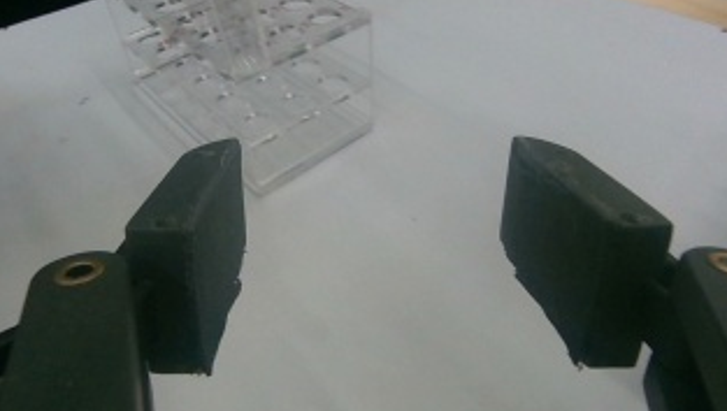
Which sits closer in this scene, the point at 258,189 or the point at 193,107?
the point at 258,189

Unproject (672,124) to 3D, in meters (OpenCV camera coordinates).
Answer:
(0.174, -0.046, 0.290)

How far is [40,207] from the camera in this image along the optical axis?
0.840 ft

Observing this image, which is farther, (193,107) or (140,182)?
(193,107)

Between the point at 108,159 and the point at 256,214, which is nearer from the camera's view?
the point at 256,214

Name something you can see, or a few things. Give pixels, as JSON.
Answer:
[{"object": "clear acrylic rack", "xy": [252, 77]}]

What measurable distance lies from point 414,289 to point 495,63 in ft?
0.618

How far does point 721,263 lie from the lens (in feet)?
0.230

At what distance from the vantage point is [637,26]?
36.4 centimetres

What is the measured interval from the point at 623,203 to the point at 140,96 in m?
0.316

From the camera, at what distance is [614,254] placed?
0.243 feet

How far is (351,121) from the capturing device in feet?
0.971

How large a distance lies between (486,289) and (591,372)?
4.9 cm

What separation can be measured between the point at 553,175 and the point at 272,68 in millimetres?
161

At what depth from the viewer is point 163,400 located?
188mm

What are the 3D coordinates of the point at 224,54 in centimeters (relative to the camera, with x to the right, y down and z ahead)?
(-6.3, -6.8, 22.1)

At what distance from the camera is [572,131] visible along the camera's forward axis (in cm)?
28.9

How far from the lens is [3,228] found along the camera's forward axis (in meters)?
0.247
